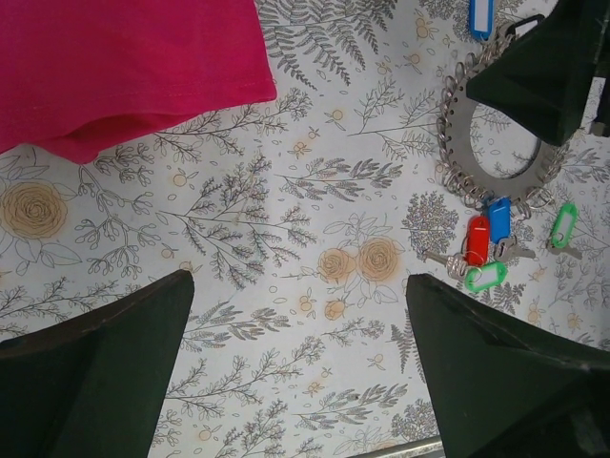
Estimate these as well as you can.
**If the green-tagged key at (481, 279) gets towed away from the middle of the image, which side goes first, right or left?**
right

**Because of the magenta cloth at (98, 75), which side of the frame is the risky lane, right or left?**
left

**Going to the red-tagged key at (477, 242) and then back again, does the gripper move leftward first, in the camera's view?**
no

